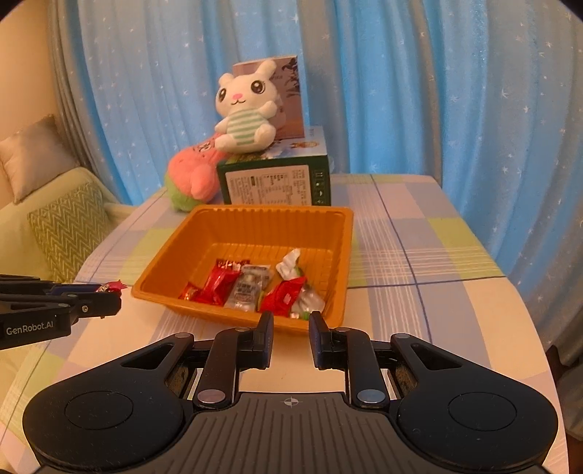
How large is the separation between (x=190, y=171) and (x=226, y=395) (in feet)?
1.856

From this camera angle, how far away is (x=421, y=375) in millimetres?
62

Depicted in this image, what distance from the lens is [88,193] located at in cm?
101.5

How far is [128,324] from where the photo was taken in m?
0.352

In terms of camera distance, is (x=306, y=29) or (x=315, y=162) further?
(x=306, y=29)

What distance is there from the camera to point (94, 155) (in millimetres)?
1117

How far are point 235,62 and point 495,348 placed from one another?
91.9cm

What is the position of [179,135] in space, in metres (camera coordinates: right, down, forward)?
(-0.416, -0.434, 0.896)

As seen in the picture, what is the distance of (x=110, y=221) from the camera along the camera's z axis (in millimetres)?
1133

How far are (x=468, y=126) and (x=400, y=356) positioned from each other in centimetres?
75.6

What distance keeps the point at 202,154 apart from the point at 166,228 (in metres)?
0.184

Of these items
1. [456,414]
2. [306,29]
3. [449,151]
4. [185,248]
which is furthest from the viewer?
[449,151]

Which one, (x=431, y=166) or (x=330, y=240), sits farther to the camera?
(x=431, y=166)

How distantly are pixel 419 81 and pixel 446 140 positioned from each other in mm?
175

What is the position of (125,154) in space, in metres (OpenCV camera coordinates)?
(-0.805, -0.478, 1.097)

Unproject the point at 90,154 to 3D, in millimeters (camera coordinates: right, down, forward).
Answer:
(-1081, -527, 1112)

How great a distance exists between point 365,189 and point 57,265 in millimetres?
1273

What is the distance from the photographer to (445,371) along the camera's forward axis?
0.061 meters

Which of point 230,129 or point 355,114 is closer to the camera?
point 230,129

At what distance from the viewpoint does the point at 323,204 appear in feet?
1.620

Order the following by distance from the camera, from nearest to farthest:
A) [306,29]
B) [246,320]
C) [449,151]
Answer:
[246,320] < [306,29] < [449,151]

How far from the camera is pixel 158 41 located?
25.92 inches

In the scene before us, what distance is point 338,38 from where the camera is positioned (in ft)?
1.662
